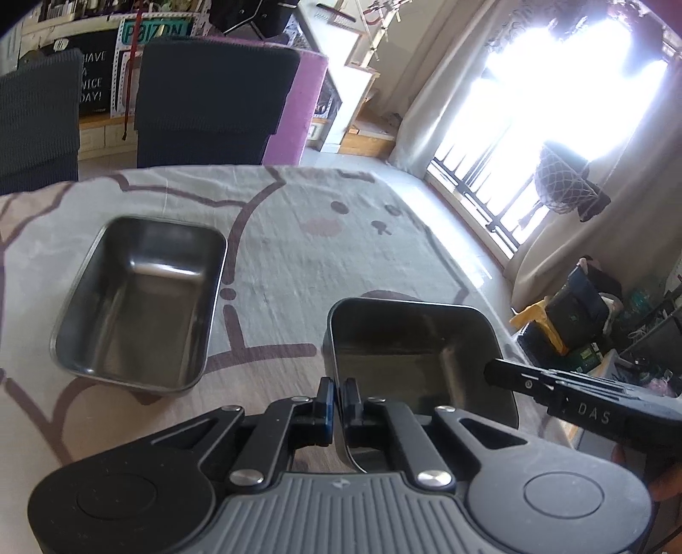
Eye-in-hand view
As for the surface at (312, 369) and the surface at (507, 316), the farther away is the surface at (507, 316).
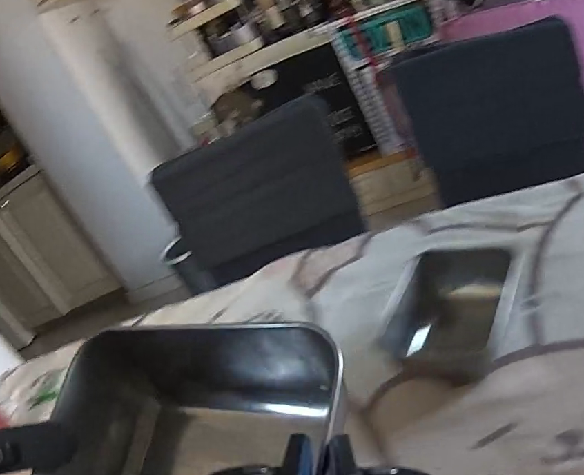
As for the surface at (1, 24) and the surface at (466, 423), the farther away is the surface at (1, 24).
